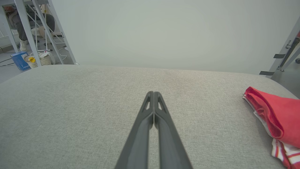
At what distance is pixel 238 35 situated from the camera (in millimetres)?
472

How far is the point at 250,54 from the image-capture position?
0.505 meters

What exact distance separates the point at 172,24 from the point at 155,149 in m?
0.473

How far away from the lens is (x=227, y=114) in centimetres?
24.6

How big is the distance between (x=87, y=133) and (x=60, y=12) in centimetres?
61.1

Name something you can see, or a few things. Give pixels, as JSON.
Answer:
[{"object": "garment", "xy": [281, 112]}]

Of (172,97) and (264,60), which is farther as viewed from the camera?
(264,60)

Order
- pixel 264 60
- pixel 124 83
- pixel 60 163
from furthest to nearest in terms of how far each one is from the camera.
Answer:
pixel 264 60 > pixel 124 83 > pixel 60 163

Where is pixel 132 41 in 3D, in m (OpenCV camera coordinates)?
(-0.082, -0.199, 0.551)

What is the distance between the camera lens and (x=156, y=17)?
480mm

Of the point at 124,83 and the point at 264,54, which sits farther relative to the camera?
the point at 264,54

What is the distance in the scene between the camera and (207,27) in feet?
1.549

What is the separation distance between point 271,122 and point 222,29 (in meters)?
0.415

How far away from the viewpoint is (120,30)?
531 millimetres

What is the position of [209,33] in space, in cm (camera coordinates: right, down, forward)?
(25.2, -21.1, 48.5)

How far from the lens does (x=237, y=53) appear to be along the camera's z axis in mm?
511

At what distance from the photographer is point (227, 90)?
0.312 meters

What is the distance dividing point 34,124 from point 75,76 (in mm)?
201
